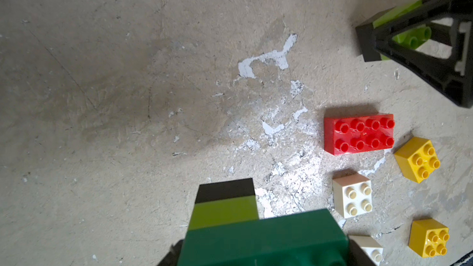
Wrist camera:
- Which object is farther from the gripper's fingertips in 3D space, the dark green lego brick seen at x=260, y=241 or the black brick seen at x=225, y=191?
= black brick
- What's the sideways direction that gets the gripper in line with the lime brick seen at x=223, y=216?
= left
